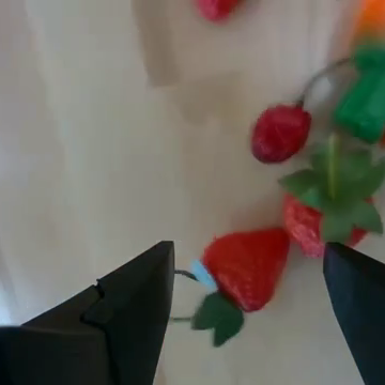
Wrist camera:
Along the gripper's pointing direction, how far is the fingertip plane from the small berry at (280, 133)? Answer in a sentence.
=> Only counting the approach direction, the small berry at (280, 133) is forward of the fingertip plane by 0.035 m.
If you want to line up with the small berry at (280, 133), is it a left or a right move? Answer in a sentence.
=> To line up with the small berry at (280, 133), the gripper must shift right.
